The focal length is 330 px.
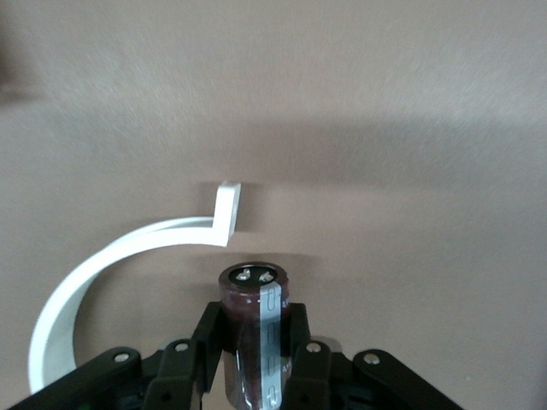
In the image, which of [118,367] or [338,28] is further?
[338,28]

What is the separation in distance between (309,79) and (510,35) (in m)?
0.093

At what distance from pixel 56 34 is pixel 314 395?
174mm

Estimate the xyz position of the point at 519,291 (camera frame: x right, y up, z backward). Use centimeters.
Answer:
(13.4, -4.6, -18.1)

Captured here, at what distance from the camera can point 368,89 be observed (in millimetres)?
153

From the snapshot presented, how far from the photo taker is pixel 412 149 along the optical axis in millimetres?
160

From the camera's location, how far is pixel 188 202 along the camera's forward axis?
0.163 metres

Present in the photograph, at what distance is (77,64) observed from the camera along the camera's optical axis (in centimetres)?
14.7

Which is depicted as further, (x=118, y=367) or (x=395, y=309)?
(x=395, y=309)

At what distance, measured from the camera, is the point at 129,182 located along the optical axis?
0.525 feet

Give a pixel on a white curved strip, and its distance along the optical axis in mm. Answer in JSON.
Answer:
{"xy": [102, 265], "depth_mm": 143}

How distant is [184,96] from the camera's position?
0.496 ft

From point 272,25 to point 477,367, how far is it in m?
0.217

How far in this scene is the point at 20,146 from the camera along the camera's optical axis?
0.508 feet

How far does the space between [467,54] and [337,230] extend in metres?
0.101

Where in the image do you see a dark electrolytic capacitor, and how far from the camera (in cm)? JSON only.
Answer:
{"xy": [255, 342], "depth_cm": 13.6}

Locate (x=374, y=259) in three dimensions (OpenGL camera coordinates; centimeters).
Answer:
(5.2, -2.7, -17.4)

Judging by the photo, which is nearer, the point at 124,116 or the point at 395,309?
the point at 124,116

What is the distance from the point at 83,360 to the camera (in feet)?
0.597
